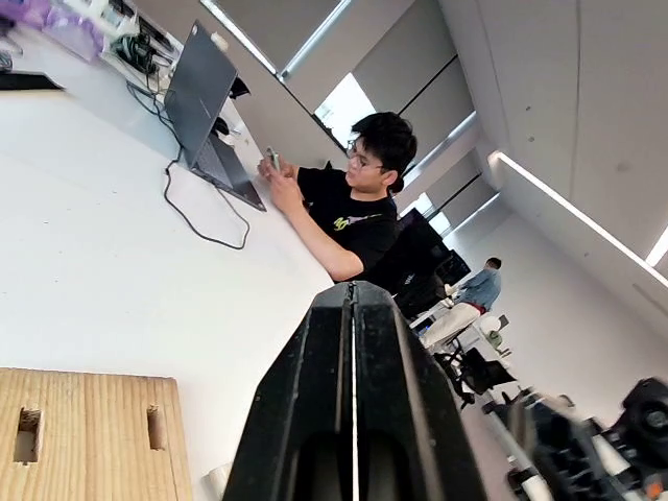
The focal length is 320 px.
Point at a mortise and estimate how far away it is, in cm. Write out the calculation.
Pixel: (26, 449)
Opposite edges: (25, 465), (30, 411)
Apparent size = √((30 − 25)² + (465 − 411)²) = 54 px
Actual size ≈ 3.2 cm
Distance from the camera = focal length × actual size / apparent size = 320 × 3.2 / 54 = 19.0 cm
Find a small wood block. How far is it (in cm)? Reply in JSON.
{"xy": [100, 435], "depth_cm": 21.9}
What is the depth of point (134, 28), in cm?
89.2
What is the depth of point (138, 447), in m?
0.23
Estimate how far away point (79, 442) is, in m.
0.21
